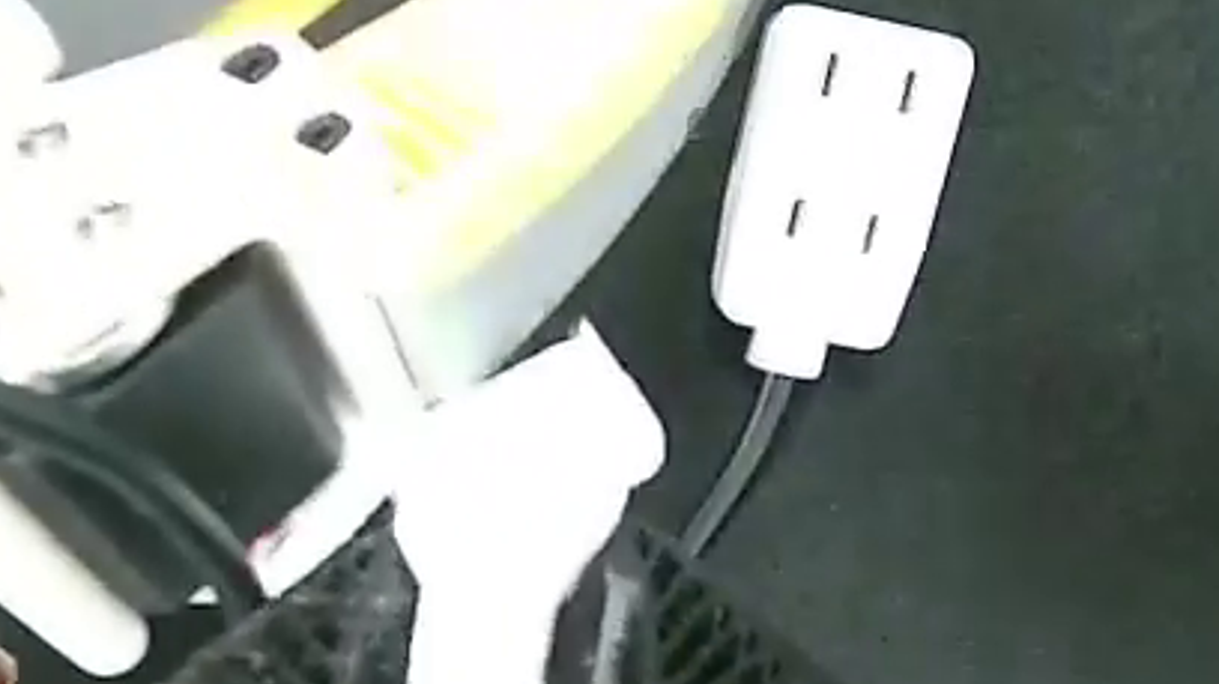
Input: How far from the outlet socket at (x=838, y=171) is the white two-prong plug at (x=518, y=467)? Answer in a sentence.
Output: It comes to 0.103 m.
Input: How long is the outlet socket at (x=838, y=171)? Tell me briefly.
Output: Best guess, 0.057 m.
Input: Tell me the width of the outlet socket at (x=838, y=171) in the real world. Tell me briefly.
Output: About 0.033 m.
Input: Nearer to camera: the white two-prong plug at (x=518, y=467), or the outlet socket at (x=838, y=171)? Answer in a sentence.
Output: The white two-prong plug is nearer.
